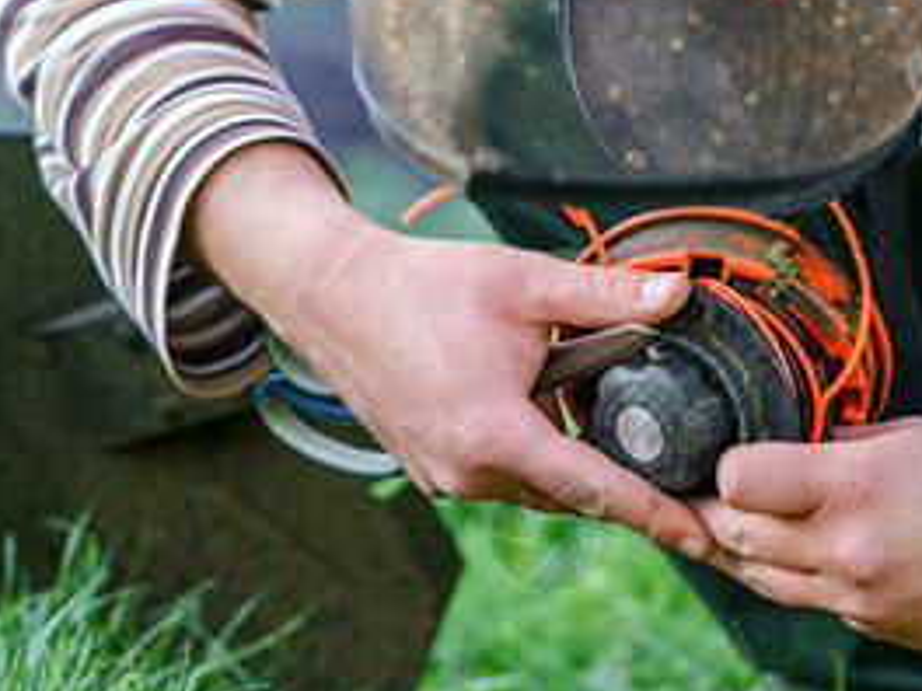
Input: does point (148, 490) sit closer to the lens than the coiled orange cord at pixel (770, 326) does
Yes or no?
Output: no
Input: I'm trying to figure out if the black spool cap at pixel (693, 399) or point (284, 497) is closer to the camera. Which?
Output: The black spool cap at pixel (693, 399) is in front.
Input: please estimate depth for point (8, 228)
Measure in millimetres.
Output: It's roughly 1588 millimetres from the lens.
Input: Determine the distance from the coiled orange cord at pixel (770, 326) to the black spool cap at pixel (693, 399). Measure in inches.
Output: The distance is about 1.6 inches.
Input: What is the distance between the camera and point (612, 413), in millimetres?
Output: Depth: 1236 millimetres.
